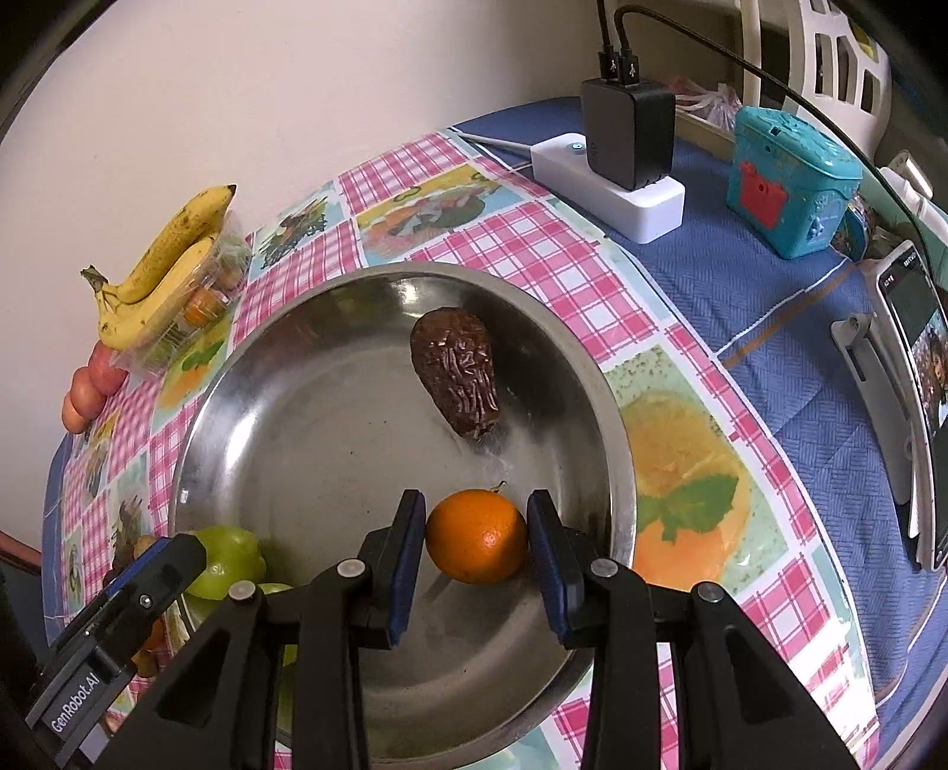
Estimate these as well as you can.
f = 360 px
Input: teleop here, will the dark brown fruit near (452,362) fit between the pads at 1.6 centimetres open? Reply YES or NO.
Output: NO.
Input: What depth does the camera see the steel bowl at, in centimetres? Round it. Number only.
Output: 19
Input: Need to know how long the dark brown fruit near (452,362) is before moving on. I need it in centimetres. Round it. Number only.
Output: 5
